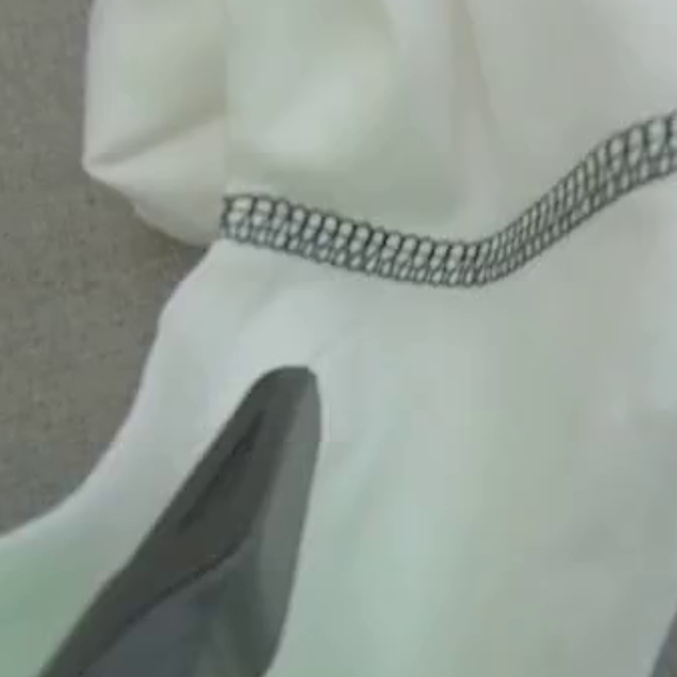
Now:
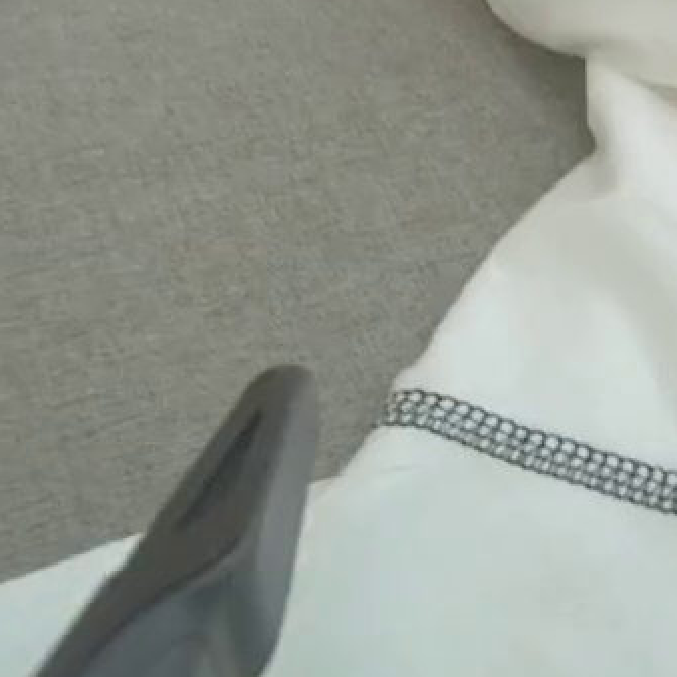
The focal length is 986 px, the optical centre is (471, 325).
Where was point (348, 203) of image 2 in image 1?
out of view
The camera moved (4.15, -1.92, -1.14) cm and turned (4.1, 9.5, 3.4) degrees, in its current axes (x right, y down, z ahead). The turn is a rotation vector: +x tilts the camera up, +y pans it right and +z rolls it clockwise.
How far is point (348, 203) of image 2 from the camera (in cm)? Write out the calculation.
In image 1: out of view, so can't triangulate
Estimated depth ≈ 21.2 cm
